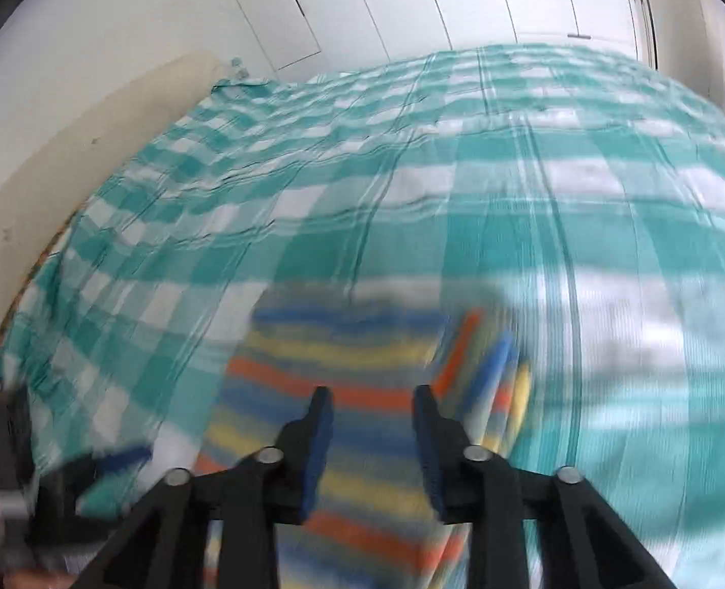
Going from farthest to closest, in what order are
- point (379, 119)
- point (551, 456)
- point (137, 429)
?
point (379, 119) → point (137, 429) → point (551, 456)

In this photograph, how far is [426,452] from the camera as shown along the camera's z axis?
0.084 m

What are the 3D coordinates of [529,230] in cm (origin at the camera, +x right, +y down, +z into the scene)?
(12.9, -5.2, 21.5)

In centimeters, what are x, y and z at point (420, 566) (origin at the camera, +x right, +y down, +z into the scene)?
(2.8, 13.1, 10.7)

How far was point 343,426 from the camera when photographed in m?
0.179

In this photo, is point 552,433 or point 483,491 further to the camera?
point 552,433

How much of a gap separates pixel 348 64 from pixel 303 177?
67.10 inches

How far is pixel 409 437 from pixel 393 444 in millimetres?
10

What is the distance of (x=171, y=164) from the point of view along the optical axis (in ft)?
2.361

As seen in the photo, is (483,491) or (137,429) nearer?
(483,491)

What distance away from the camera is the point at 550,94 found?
1.264 feet

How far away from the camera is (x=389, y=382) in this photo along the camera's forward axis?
18.8cm

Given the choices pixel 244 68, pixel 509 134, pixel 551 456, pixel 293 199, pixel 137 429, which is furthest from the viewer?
pixel 244 68

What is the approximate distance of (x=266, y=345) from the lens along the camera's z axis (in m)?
0.248

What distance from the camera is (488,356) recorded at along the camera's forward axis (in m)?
0.165

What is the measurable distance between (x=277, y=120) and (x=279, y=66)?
50.39 inches

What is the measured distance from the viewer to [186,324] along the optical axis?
1.060ft

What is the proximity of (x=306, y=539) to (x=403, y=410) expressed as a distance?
0.098 m

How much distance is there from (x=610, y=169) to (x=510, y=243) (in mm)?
165

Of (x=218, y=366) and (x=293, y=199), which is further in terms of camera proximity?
(x=293, y=199)

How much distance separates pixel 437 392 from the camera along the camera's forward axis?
0.548 feet

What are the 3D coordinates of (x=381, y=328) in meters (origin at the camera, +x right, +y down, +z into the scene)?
(0.013, 0.024, 0.216)

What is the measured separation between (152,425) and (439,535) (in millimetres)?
282
